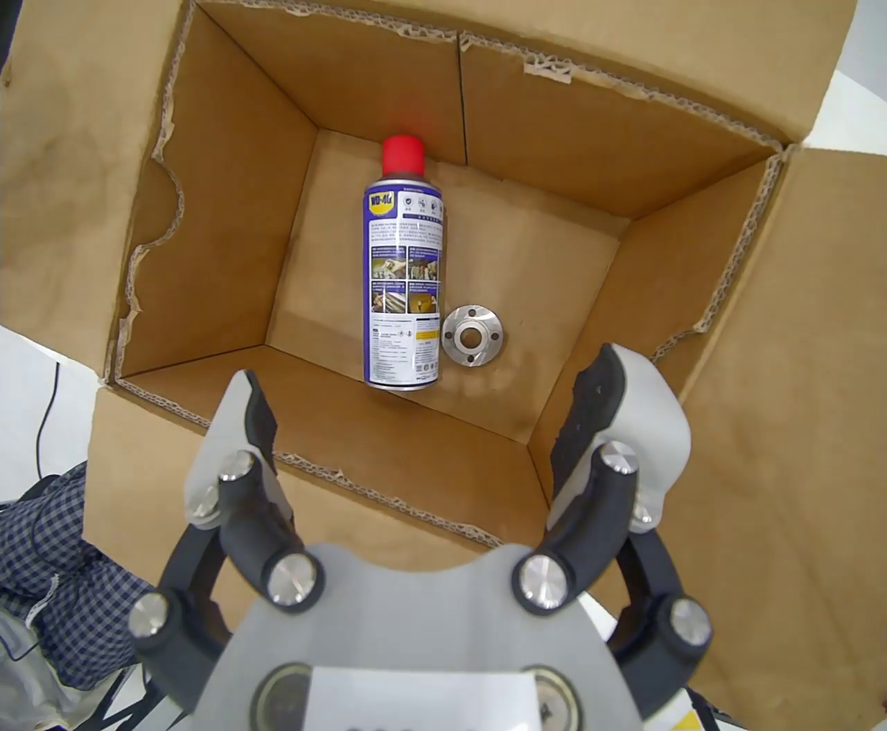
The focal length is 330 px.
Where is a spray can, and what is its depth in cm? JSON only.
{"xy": [404, 277], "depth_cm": 25.0}
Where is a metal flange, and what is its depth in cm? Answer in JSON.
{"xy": [473, 338], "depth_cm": 30.8}
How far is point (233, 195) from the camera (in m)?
0.236
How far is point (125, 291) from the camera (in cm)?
19.3
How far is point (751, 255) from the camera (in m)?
0.133
